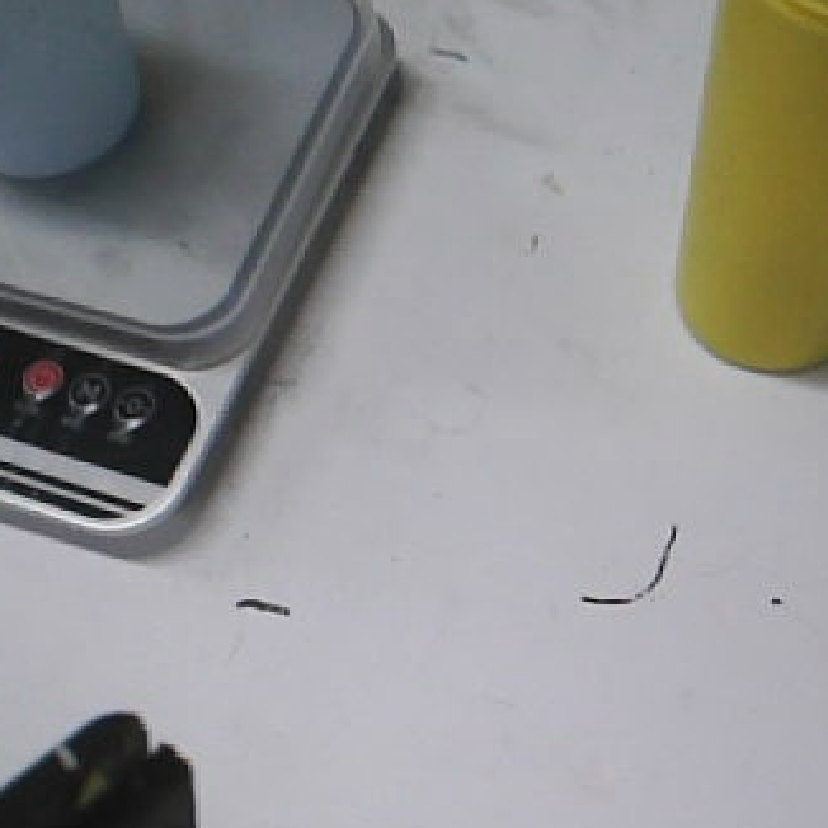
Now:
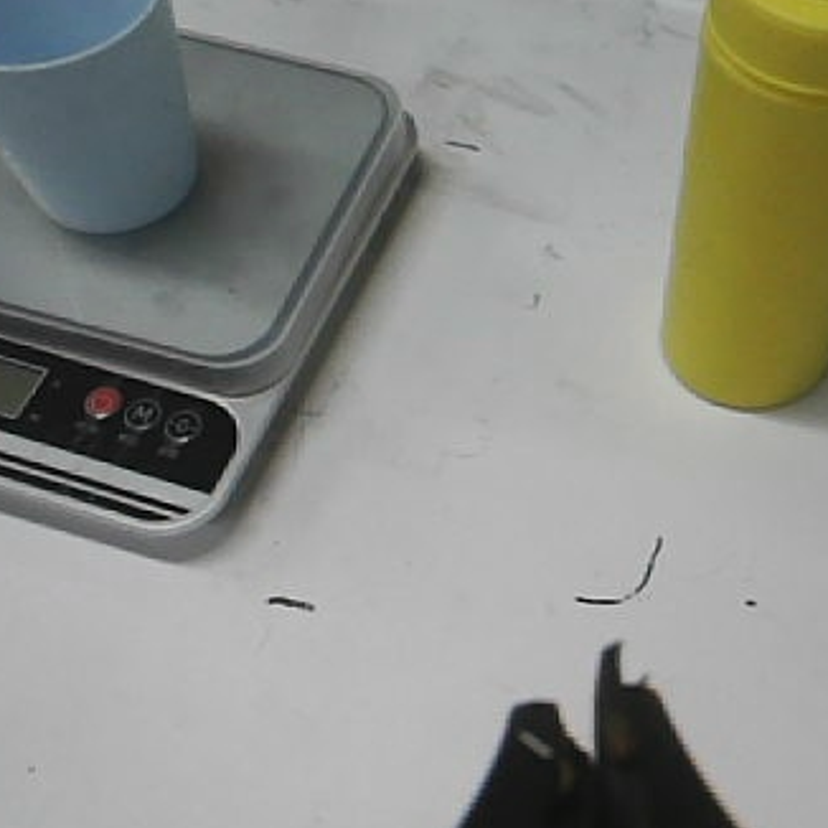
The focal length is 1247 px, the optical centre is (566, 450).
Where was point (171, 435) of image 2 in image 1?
[121, 417]
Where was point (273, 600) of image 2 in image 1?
[243, 603]
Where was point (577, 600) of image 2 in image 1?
[583, 600]
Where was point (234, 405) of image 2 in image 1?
[192, 380]
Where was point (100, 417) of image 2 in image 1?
[41, 397]
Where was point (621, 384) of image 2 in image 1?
[631, 342]
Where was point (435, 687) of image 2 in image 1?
[424, 701]
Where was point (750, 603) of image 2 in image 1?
[776, 601]
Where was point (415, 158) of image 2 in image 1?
[394, 72]
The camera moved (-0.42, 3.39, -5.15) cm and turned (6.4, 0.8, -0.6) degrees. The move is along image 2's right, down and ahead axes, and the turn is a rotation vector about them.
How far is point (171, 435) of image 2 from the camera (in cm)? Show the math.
Same point in image 1: (121, 417)
Lens distortion: small
Corrected for the turn = (121, 417) rotated by (-6.4, -0.8, 0.6) degrees = (99, 552)
Disparity in y = 552 - 435 = 117 px
Pixels from centre = 552 - 450 = 102 px
Depth = (focal length * move down - pixels from centre * move ahead) / disparity = (1247 * 3.39 - 102 * (-5.15)) / 117 = (4227.33 - (-525.3)) / 117 = 4752.63 / 117 = 40.6 cm
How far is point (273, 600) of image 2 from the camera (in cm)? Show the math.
Same point in image 1: (243, 603)
Lens distortion: small
Corrected for the turn = (243, 603) rotated by (-6.4, -0.8, 0.6) degrees = (215, 744)
Disparity in y = 744 - 600 = 144 px
Pixels from centre = 744 - 450 = 294 px
Depth = (focal length * move down - pixels from centre * move ahead) / disparity = (1247 * 3.39 - 294 * (-5.15)) / 144 = (4227.33 - (-1514.1)) / 144 = 5741.43 / 144 = 39.9 cm
